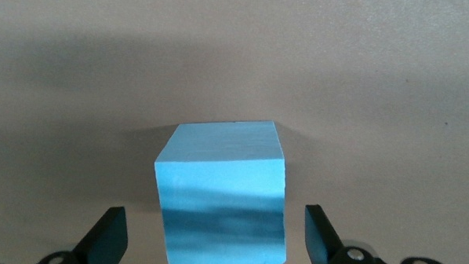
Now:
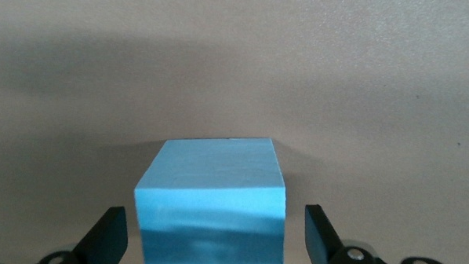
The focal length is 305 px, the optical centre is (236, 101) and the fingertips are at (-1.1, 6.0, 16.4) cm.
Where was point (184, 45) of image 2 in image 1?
[193, 38]
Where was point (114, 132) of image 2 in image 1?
[131, 117]
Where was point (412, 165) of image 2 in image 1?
[403, 143]
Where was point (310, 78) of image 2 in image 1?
[308, 65]
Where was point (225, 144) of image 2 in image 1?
[232, 126]
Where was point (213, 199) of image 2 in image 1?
[221, 170]
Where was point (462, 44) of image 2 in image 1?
[447, 31]
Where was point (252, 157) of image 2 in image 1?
[256, 136]
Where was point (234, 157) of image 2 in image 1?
[240, 136]
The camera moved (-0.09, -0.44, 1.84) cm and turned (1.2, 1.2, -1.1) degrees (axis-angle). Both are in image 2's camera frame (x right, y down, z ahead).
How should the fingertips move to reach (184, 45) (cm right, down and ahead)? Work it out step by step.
Same point in image 1: (193, 38)
Lens distortion: small
With the camera's turn undone = (193, 38) rotated by (-1.2, -1.2, 1.1) degrees = (188, 44)
Shift in x = 188 - 184 = 4 px, too small to triangulate
Depth by eye ≈ 16.6 cm
Right of the camera = (x - centre x) × depth / focal length = (184 - 236) × 16.6 / 305 = -2.8 cm
Down from the camera = (y - centre y) × depth / focal length = (45 - 101) × 16.6 / 305 = -3.0 cm
From the fingertips = (right, down, depth) - fingertips = (-2.8, -3.0, 16.6) - (-1.1, 6.0, 16.4) = (-1.7, -9.0, 0.2) cm
Between the fingers? no
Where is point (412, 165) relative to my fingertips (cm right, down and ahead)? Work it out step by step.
Same point in image 1: (403, 143)
Lens distortion: small
With the camera's turn undone = (403, 143) rotated by (-1.2, -1.2, 1.1) degrees = (394, 152)
Shift in x = 394 - 412 = -18 px
Pixels from centre = 394 - 236 = 158 px
Depth = (focal length × move right - pixels from centre × move ahead) / shift = (305 × (-0.09) - 158 × 1.84) / (-18) = (-27.45 - 290.72) / (-18) = -318.17 / (-18) = 17.7 cm
Right of the camera = (x - centre x) × depth / focal length = (412 - 236) × 17.7 / 305 = 10.2 cm
Down from the camera = (y - centre y) × depth / focal length = (165 - 101) × 17.7 / 305 = 3.7 cm
From the fingertips = (right, down, depth) - fingertips = (10.2, 3.7, 17.7) - (-1.1, 6.0, 16.4) = (11.3, -2.3, 1.3) cm
Between the fingers? no
